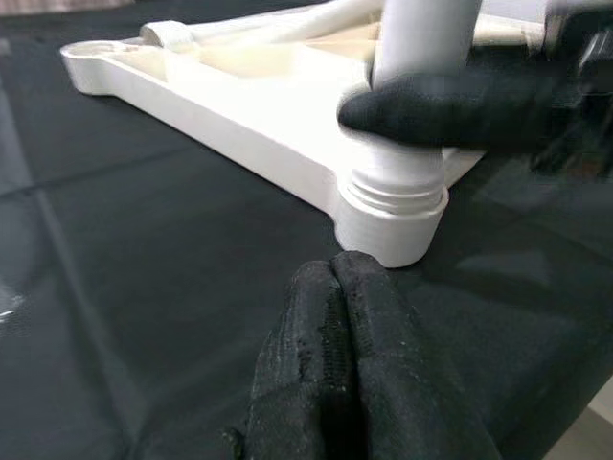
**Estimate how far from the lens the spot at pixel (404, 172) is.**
17.5cm

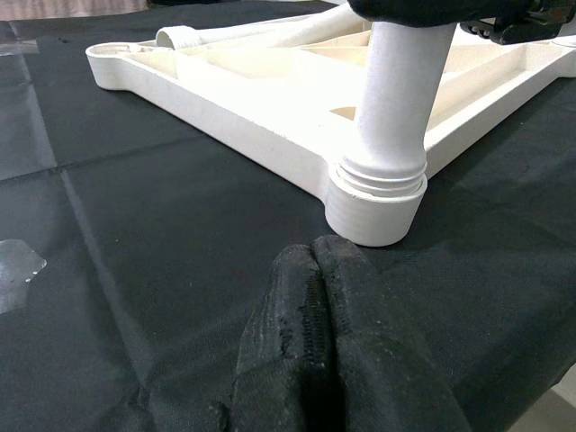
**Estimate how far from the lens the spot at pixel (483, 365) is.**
17.0cm

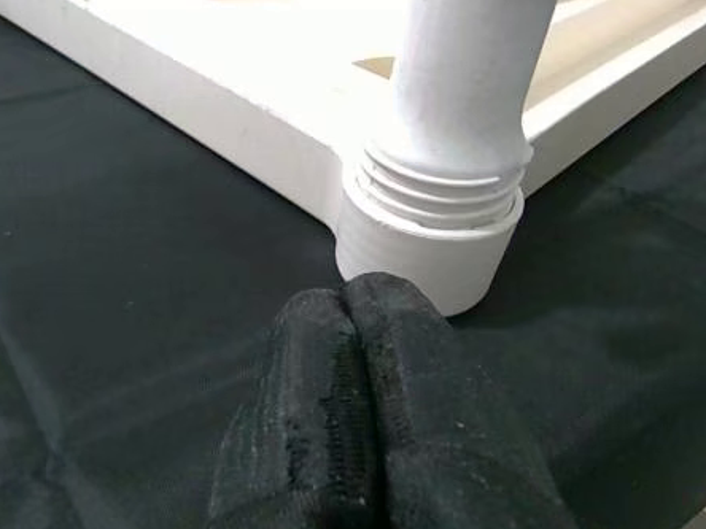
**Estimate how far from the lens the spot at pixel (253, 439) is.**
6.7cm

